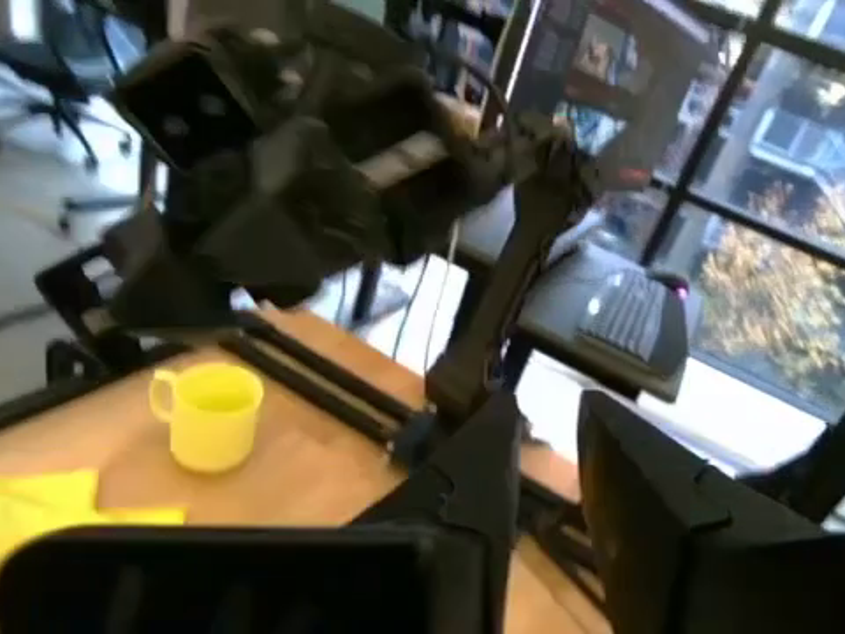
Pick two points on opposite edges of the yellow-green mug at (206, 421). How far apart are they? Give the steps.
Actual span ~ 11.7 cm
Edges: (206, 363), (206, 472)
Apparent span = 472 - 363 = 109 px
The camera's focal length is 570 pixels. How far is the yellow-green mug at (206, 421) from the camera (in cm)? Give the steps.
Distance from the camera = focal length * actual span / apparent span = 570 * 11.7 / 109 = 61.2 cm
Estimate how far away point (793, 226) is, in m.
2.937
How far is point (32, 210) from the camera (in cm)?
257.1
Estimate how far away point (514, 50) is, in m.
0.711
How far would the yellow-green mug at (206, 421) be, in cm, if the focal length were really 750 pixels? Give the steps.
Distance from the camera = focal length * actual span / apparent span = 750 * 11.7 / 109 = 80.5 cm
